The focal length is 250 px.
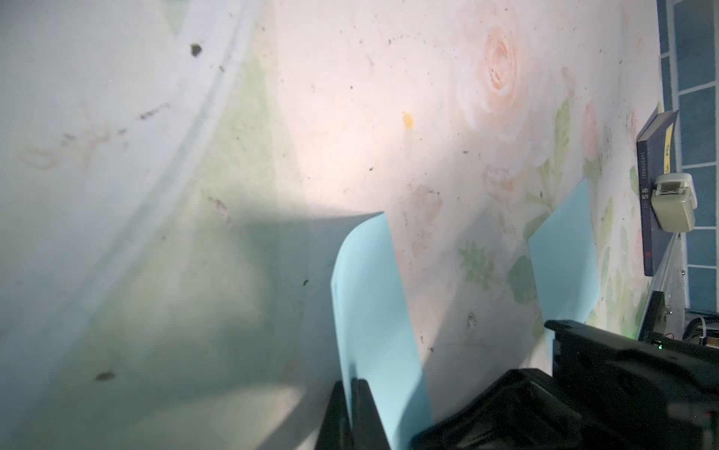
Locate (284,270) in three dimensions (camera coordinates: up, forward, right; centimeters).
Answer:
(-0.9, 8.4, -2.2)

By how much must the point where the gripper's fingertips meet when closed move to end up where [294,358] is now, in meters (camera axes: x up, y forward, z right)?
(0.013, -0.009, -0.020)

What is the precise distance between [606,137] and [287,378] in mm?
353

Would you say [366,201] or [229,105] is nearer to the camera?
[229,105]

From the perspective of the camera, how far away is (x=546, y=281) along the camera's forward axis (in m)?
0.192

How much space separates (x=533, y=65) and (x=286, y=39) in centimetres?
17.4

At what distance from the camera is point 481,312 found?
14.7cm

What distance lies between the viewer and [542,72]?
175 mm

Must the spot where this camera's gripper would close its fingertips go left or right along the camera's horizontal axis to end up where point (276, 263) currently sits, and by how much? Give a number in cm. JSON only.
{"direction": "left", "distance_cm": 2.5}

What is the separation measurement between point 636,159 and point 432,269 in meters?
0.386

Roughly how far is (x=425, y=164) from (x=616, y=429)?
0.454ft

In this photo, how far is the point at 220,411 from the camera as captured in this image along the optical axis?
0.075 metres

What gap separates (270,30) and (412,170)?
0.071m

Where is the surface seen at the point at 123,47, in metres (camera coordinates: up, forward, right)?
(0.044, 0.061, -0.055)

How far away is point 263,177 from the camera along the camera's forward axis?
3.12 inches

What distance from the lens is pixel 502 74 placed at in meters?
0.149

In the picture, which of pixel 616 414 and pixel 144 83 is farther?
pixel 616 414

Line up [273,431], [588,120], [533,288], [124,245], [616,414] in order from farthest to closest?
[588,120]
[533,288]
[616,414]
[273,431]
[124,245]

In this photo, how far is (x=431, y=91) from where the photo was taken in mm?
117

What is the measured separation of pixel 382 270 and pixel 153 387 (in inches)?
3.15

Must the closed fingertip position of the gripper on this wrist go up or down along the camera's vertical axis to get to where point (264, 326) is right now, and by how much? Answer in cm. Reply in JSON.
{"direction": "up", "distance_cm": 2.5}

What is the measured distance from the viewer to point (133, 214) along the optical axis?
0.063m

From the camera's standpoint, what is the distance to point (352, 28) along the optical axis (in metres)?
0.093

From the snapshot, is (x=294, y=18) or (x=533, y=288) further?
(x=533, y=288)

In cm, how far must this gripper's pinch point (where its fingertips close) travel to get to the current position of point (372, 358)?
1.3

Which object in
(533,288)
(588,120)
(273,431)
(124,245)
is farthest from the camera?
(588,120)

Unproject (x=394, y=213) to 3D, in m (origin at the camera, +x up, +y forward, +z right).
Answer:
(0.011, 0.108, 0.018)
